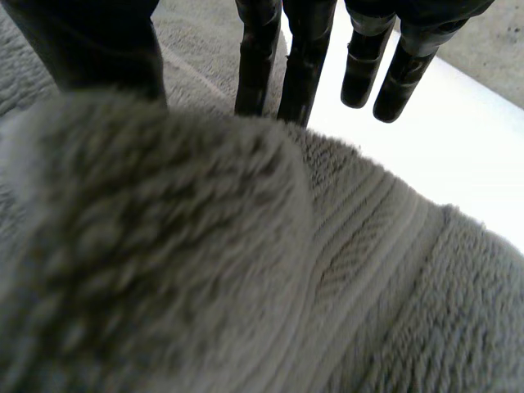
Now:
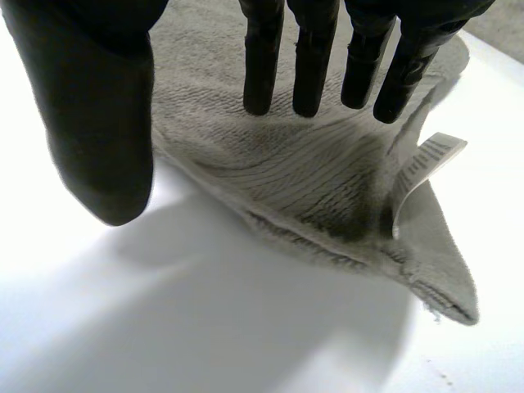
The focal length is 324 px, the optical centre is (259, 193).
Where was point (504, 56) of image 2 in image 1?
[493, 95]
